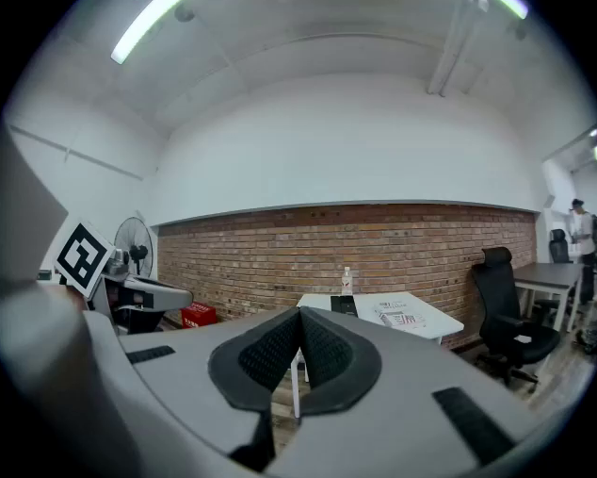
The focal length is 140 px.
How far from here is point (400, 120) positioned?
2.861 feet

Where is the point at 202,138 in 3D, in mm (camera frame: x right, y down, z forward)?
(-1217, -1280, 1383)

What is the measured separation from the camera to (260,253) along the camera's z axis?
1.217 metres

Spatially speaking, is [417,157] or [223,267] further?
[223,267]

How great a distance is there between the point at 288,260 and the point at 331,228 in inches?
17.02

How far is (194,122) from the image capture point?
151.1 centimetres

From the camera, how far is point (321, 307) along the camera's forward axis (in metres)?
0.813

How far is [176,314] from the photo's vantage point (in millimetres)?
1439

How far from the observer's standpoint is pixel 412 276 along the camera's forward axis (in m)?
0.909

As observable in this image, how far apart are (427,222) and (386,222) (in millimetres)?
373

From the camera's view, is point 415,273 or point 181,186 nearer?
point 415,273

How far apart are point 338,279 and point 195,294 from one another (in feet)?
5.159

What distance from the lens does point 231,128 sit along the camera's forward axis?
49.85 inches

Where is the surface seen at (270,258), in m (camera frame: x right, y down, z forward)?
(-0.236, 0.168, 1.189)

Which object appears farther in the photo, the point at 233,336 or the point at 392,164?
the point at 392,164

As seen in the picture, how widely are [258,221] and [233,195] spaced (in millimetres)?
323

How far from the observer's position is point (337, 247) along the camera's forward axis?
3.507 feet

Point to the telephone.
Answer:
[345, 305]
